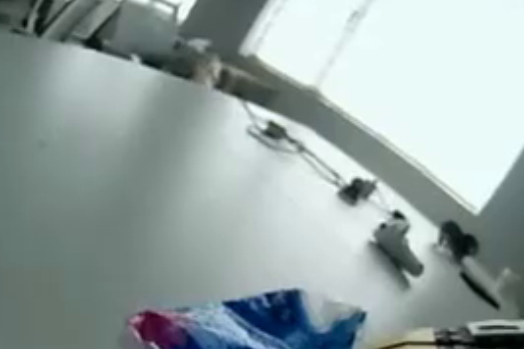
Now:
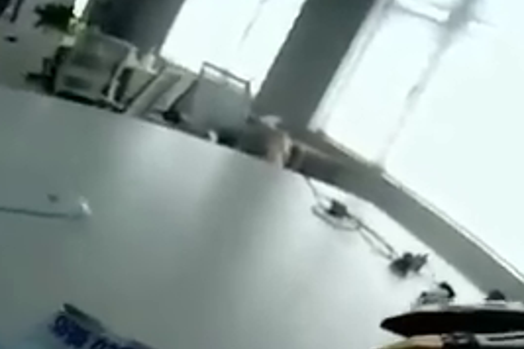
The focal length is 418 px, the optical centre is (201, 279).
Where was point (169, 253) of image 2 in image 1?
[55, 187]
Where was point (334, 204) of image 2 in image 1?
[271, 126]
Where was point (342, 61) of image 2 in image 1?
out of view
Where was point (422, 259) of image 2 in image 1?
[372, 186]
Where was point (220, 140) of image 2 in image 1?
[145, 62]
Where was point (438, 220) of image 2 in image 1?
[379, 146]
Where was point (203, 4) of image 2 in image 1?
out of view
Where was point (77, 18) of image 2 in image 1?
out of view
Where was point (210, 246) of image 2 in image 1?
[117, 173]
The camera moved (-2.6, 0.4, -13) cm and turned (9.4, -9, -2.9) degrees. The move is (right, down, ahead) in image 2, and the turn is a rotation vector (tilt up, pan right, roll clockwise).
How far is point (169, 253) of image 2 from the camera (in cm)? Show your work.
In image 1: (55, 187)
Lens distortion: too large to triangulate
Depth ≈ 45.7 cm
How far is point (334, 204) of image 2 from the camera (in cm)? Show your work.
In image 1: (271, 126)
Lens distortion: too large to triangulate
Depth ≈ 114.7 cm
